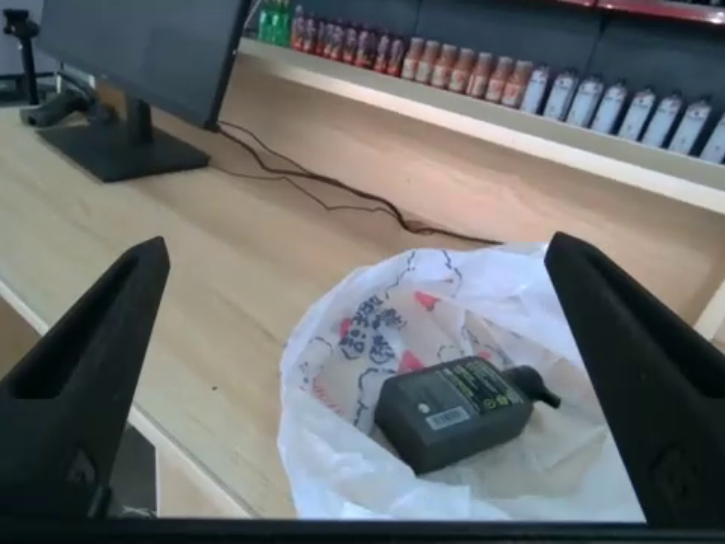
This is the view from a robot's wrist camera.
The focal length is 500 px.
The distance from the camera to the point at (461, 478) is 32.9 cm.
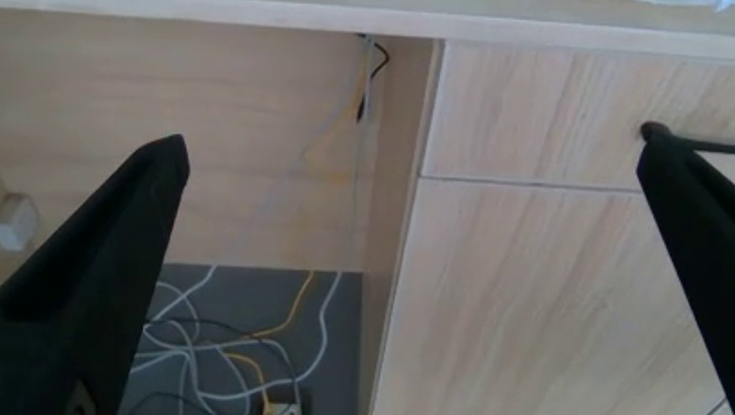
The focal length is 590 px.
The distance from the camera to the point at (462, 136) is 46.6 cm.
